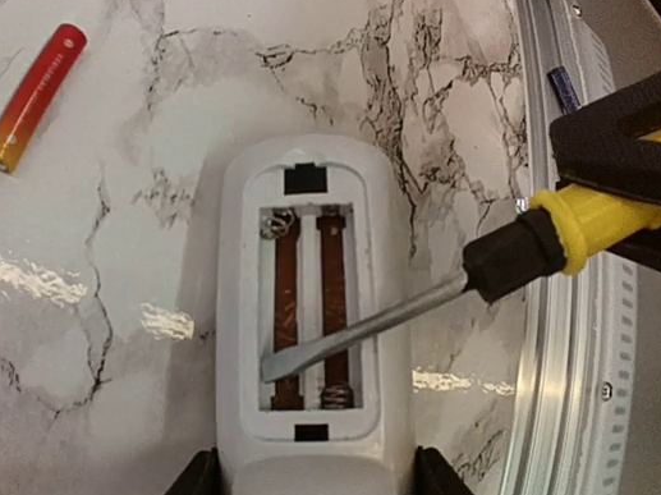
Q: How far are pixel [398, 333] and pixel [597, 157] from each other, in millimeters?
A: 55
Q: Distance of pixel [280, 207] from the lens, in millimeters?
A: 99
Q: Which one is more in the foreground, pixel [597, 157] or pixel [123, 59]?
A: pixel [597, 157]
